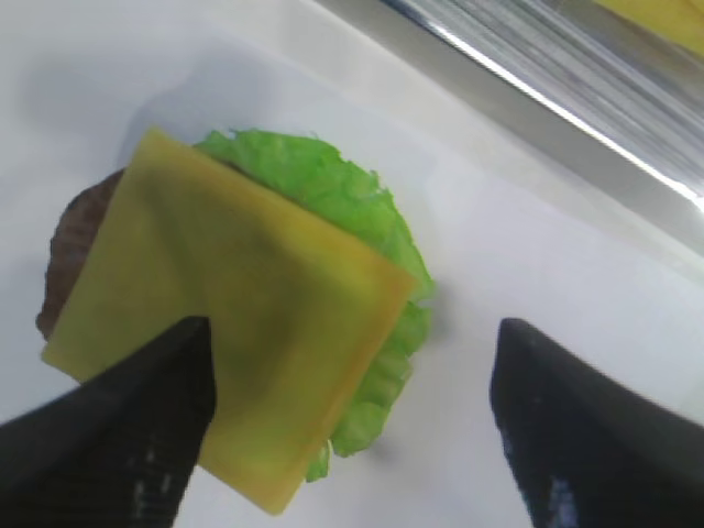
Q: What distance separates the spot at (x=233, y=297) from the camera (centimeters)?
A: around 15.9 centimeters
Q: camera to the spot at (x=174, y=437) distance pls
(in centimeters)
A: around 10.0 centimeters
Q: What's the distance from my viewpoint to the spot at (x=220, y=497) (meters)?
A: around 0.218 meters
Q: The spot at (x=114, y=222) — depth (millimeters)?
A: around 162 millimeters
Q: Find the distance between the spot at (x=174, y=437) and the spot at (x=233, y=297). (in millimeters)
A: around 63 millimeters
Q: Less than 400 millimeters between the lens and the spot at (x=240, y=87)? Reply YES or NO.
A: YES
